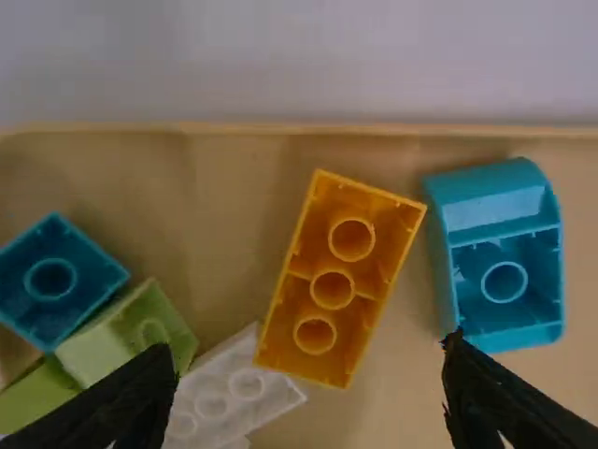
Along the gripper's forward direction, how far do the fingertips have left to the block at 356,231? Answer in a sentence. Answer: The axial distance from the jaws to the block at 356,231 is 1.2 inches.
in gripper frame, up/down to the block at 356,231? Answer in a sentence. Answer: The gripper's vertical error to the block at 356,231, expressed in its own frame, is 0.9 inches up.
do i go right to grab the block at 356,231? Answer: yes
